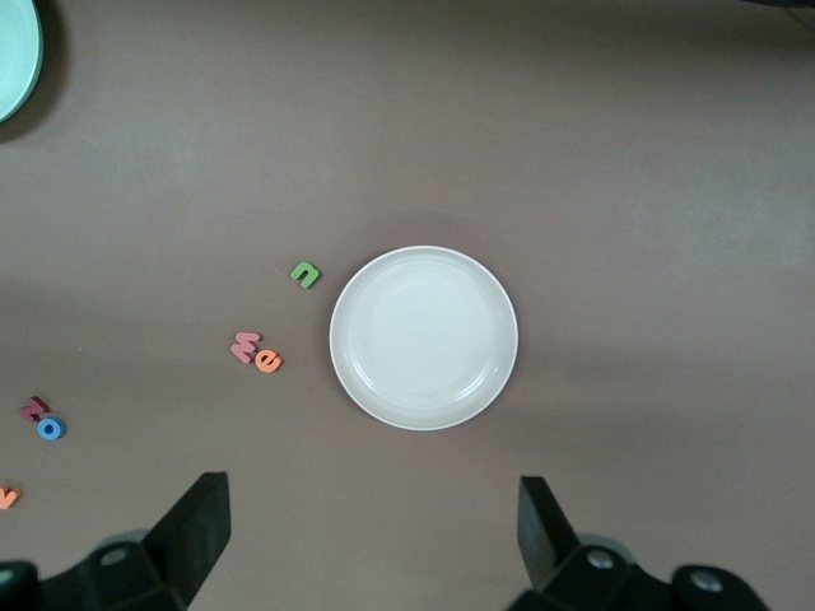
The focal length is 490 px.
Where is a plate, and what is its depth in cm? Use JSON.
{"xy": [423, 334], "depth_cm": 53.7}
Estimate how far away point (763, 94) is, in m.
0.51
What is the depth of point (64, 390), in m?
0.55
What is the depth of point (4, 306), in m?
0.54
